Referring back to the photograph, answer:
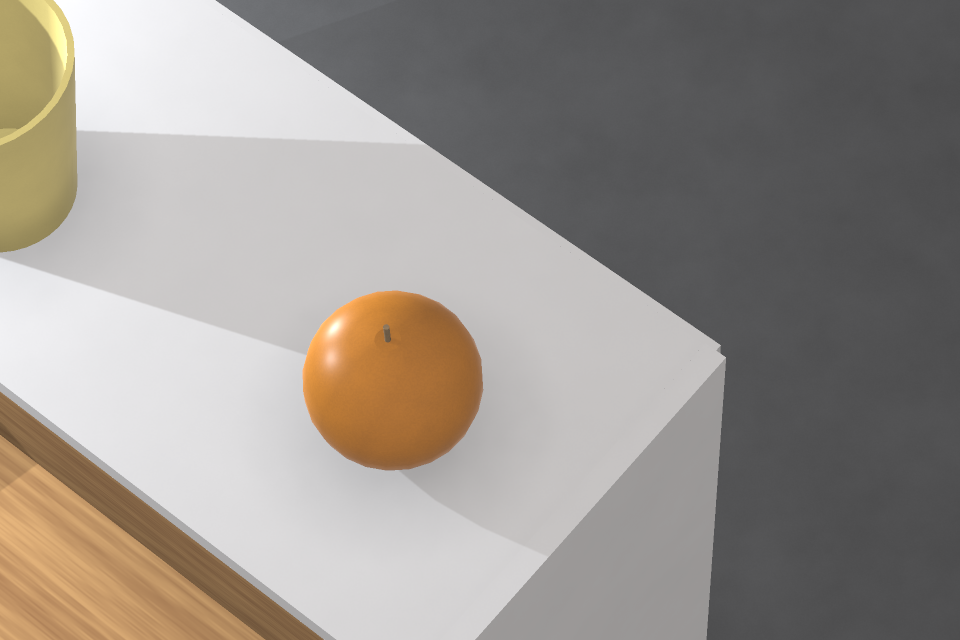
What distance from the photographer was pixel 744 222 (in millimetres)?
1708

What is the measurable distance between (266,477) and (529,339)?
0.413ft

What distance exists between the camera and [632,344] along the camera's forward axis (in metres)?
1.28

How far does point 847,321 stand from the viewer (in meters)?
1.67

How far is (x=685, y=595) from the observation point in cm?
145.0

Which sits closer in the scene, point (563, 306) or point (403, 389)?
point (403, 389)

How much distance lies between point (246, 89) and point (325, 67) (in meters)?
0.42

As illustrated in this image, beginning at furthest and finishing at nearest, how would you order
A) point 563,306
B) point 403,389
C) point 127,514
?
point 127,514 → point 563,306 → point 403,389

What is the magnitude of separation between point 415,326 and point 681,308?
1.589 feet

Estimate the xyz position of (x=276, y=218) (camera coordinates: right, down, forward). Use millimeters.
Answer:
(-88, -44, 1323)

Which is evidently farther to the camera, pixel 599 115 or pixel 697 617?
pixel 599 115

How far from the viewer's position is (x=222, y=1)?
70.70 inches

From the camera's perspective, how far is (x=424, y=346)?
1.21 metres

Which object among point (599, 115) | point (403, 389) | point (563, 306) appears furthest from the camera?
point (599, 115)

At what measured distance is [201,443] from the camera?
1.27 m

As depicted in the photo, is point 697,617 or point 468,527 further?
point 697,617

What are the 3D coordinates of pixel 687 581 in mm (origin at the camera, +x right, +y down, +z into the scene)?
(97, 123, 1438)

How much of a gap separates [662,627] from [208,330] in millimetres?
290

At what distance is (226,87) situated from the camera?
1357 millimetres

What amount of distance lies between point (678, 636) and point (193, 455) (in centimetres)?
32.0

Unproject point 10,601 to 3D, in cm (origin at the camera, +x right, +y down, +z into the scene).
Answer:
(-21.7, 13.0, 141.4)

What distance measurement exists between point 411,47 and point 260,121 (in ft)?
1.43

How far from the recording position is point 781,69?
1758 millimetres
